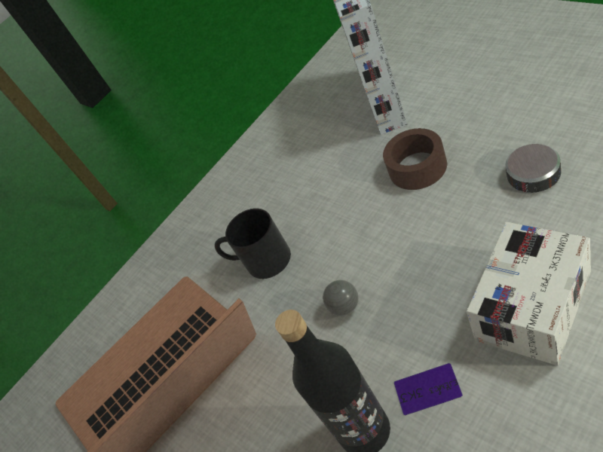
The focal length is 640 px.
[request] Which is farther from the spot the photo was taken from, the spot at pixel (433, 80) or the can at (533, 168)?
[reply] spot at pixel (433, 80)
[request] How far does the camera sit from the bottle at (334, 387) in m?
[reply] 0.738
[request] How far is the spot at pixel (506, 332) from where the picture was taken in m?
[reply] 0.860
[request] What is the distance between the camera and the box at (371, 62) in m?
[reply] 1.139
